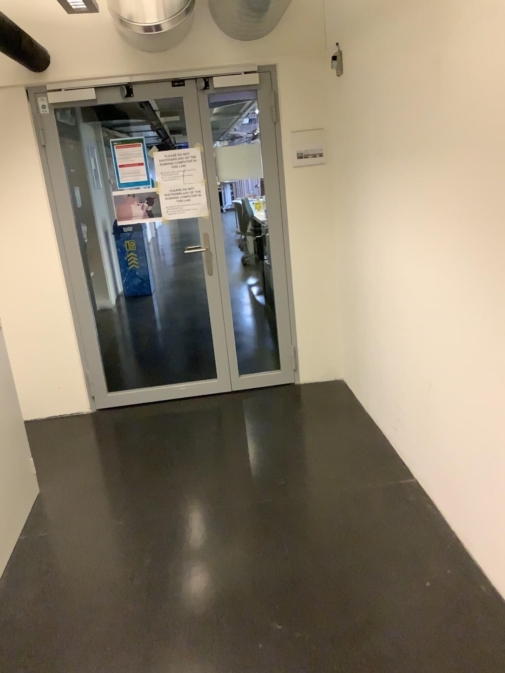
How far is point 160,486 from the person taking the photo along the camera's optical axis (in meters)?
2.89

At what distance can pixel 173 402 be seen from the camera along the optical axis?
12.9ft

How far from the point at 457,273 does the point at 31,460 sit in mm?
2536

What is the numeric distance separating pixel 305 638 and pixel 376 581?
0.38 metres

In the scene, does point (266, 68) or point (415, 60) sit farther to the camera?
point (266, 68)

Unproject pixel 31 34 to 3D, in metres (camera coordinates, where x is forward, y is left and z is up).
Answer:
(3.23, 1.27, 1.70)

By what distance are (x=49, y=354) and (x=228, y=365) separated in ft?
3.99

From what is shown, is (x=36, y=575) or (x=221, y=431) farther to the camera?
(x=221, y=431)

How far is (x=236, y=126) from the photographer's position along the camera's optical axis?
3.62 m

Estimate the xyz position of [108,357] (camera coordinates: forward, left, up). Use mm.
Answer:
(3902, 999, -198)

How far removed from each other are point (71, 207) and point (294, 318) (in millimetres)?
1642

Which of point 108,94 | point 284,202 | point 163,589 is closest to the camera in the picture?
point 163,589

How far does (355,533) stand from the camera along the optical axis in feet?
7.86

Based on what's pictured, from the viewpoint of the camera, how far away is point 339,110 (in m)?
3.25

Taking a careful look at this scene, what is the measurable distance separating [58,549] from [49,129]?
94.4 inches

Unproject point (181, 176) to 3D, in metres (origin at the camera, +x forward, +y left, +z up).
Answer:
(3.58, 0.45, 0.98)

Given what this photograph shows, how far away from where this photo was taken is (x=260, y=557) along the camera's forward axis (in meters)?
2.31

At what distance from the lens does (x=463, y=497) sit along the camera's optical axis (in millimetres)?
2172

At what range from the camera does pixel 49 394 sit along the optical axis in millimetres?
3852

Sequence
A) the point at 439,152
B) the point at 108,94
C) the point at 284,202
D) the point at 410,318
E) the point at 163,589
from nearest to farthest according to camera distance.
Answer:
the point at 439,152
the point at 163,589
the point at 410,318
the point at 108,94
the point at 284,202

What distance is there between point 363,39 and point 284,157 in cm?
101

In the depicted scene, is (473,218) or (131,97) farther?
(131,97)

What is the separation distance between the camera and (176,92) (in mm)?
3412
